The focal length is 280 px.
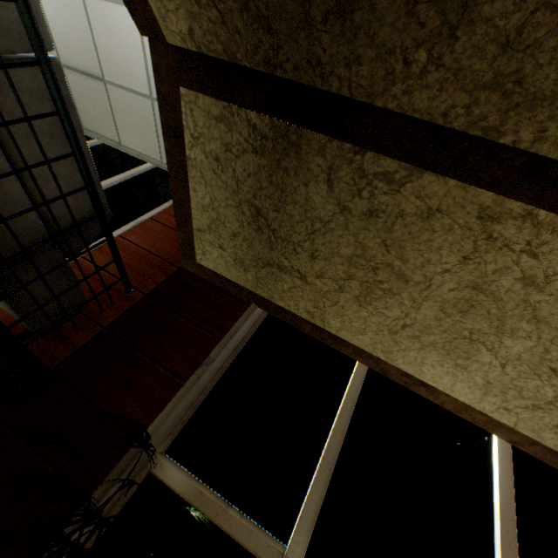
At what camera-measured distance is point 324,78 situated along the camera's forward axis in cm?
140

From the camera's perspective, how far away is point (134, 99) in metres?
4.39

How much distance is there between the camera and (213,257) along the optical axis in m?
2.92

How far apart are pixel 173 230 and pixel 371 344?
9.33ft

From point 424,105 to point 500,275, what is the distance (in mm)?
1065

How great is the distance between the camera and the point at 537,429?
2.20 m

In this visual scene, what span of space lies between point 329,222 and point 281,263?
650 mm

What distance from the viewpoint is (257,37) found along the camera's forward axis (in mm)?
1388

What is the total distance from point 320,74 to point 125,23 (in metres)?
3.99

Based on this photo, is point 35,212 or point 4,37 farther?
point 35,212

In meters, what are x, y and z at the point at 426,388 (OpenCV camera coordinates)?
(1.34, 0.99, 2.53)

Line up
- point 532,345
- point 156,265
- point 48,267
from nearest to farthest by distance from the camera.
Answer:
1. point 532,345
2. point 48,267
3. point 156,265

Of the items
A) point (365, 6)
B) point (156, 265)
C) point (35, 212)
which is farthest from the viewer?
point (156, 265)

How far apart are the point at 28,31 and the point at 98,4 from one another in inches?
137

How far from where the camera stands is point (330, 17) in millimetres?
1151

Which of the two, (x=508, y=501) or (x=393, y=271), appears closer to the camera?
(x=393, y=271)

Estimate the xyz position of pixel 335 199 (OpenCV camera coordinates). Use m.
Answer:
(0.38, -0.53, 1.86)

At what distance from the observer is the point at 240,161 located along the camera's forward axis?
2.05 meters

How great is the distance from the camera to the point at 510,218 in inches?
57.2

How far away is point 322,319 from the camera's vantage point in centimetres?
267

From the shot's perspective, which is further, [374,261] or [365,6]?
[374,261]

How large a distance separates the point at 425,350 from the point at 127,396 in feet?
8.02

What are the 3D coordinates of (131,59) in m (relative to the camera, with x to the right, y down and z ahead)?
(-2.11, -3.14, 3.99)
